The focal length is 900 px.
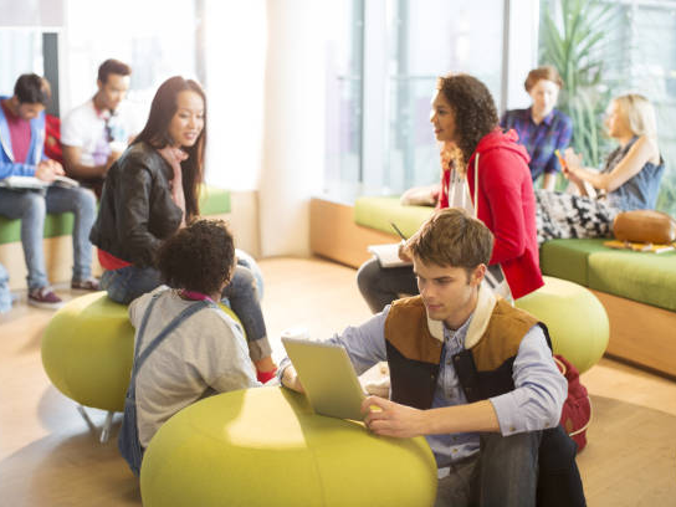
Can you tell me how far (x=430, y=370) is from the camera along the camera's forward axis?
85.4 inches

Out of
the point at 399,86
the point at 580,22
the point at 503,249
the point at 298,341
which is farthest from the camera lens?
the point at 399,86

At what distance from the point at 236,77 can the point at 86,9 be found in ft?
3.62

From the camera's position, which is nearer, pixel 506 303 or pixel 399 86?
pixel 506 303

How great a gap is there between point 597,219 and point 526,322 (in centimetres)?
259

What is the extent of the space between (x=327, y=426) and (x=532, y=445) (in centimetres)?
47

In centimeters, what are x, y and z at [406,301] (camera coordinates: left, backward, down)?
(-17, -225, 12)

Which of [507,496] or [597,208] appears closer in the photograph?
[507,496]

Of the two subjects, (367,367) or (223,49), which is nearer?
(367,367)

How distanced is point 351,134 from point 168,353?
4460 millimetres

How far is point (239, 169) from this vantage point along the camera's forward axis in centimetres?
634

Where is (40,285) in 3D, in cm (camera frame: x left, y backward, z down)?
(167, -501, 18)

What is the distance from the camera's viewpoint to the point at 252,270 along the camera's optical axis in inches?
144

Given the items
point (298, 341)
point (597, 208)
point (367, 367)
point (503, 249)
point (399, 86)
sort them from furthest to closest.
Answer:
point (399, 86) → point (597, 208) → point (503, 249) → point (367, 367) → point (298, 341)

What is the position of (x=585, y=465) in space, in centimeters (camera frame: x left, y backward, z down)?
(-82, -298, 70)

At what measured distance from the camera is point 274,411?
221 cm

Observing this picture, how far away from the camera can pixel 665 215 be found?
429 cm

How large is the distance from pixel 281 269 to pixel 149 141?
2.62 meters

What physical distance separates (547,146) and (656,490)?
8.90 feet

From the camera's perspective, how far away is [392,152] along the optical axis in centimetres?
668

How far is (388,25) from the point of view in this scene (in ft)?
21.5

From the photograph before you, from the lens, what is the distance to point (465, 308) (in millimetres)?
2124

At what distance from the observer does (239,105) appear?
6212mm
